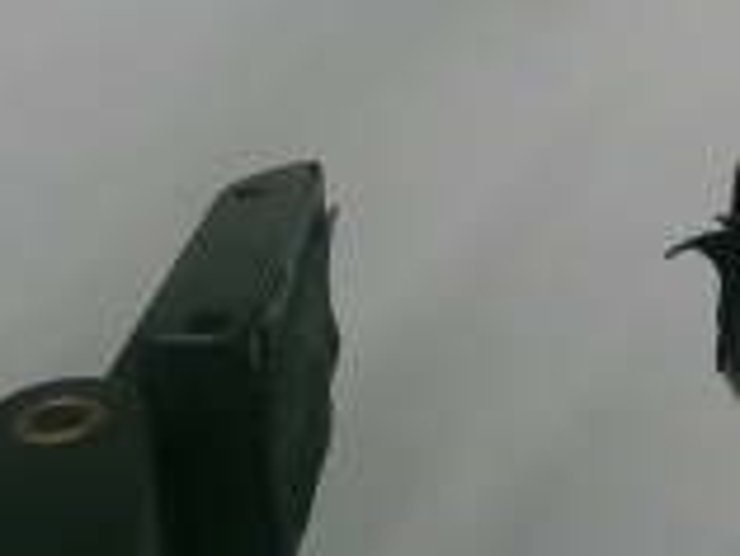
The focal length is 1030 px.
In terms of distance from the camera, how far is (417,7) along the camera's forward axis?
198 mm

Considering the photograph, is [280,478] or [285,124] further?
[285,124]

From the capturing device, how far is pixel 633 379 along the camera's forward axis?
175 mm

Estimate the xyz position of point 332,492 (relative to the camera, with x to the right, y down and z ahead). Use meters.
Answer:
(-0.006, 0.035, 0.168)

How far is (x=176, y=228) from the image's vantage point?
18.2 centimetres

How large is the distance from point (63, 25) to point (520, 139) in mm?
88

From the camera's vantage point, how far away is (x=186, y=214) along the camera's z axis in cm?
18.3

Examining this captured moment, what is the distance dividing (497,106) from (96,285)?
0.08 m

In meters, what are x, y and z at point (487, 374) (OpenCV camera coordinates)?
(0.020, 0.016, 0.175)

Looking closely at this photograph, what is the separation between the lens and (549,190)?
0.19m

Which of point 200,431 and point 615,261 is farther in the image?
point 615,261

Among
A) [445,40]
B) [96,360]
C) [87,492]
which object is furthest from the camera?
[445,40]

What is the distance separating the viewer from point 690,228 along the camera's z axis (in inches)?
7.26

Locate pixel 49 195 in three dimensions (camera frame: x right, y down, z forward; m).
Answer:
(-0.056, -0.015, 0.184)

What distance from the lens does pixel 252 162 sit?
18.7 cm

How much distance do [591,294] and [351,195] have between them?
0.153 ft

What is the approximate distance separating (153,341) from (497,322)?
0.351 feet

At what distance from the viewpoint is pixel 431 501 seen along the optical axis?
0.17m

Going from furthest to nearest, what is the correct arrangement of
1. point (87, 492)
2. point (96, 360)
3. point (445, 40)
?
point (445, 40)
point (96, 360)
point (87, 492)

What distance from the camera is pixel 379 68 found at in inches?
7.63

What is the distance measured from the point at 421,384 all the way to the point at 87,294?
0.06 metres

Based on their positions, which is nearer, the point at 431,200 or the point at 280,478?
the point at 280,478

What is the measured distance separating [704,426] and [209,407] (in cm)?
11.8
